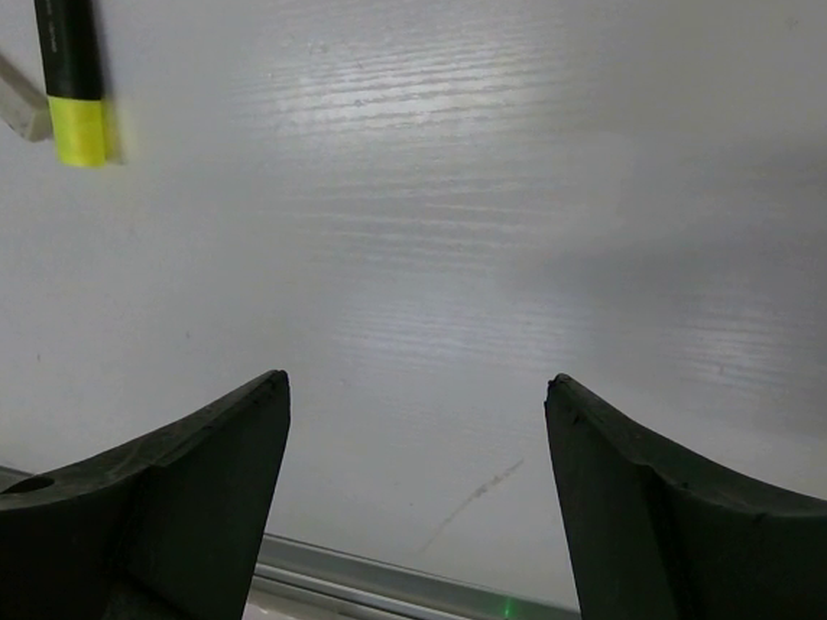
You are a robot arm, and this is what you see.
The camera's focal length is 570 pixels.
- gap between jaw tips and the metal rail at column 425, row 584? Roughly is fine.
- 0.22 m.
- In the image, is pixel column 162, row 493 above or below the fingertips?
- Below.
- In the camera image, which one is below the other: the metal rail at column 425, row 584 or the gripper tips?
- The metal rail at column 425, row 584.
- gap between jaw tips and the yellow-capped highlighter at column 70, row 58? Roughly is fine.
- 0.24 m.
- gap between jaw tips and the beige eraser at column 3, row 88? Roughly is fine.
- 0.28 m.
